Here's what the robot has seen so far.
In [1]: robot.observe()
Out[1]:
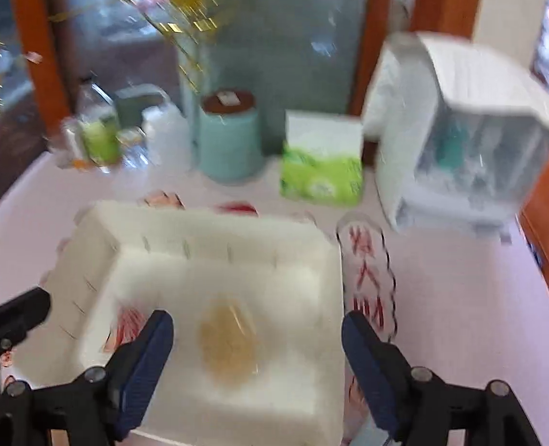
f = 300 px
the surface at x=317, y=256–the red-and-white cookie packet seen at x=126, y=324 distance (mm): 250
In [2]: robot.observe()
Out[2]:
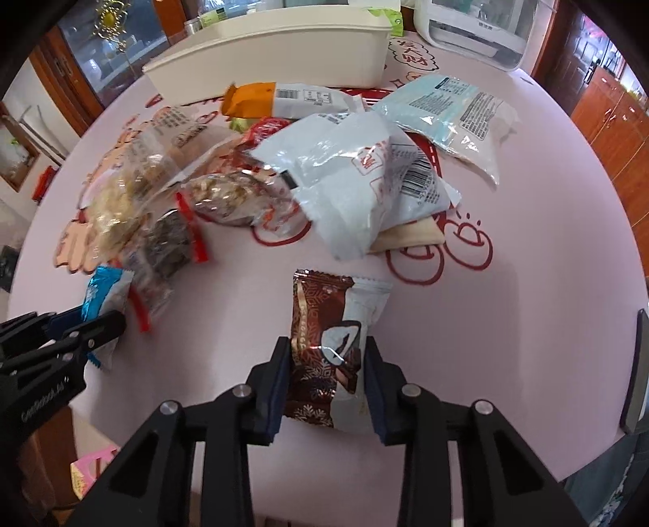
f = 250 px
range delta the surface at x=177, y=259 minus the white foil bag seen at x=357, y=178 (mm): 60
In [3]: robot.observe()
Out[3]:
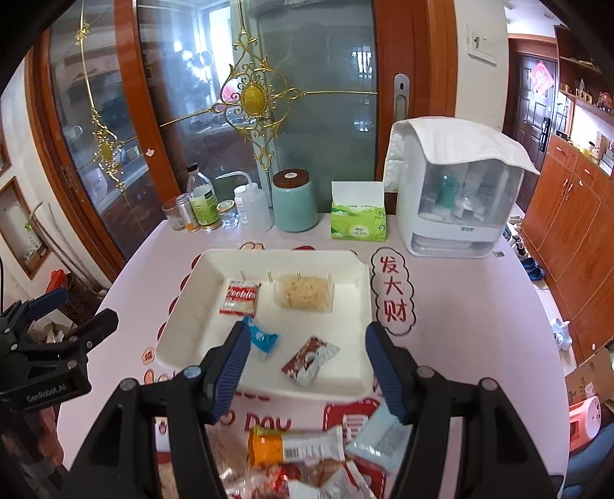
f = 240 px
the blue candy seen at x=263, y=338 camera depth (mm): 371
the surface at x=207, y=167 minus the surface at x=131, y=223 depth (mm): -237
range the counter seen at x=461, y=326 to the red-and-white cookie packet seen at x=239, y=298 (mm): 431
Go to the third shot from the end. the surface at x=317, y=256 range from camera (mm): 360
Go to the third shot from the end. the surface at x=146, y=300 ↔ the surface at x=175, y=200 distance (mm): 189
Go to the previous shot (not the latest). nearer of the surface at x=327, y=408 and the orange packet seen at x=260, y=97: surface at x=327, y=408
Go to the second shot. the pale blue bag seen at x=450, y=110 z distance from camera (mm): 164
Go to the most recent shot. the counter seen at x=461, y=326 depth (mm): 362
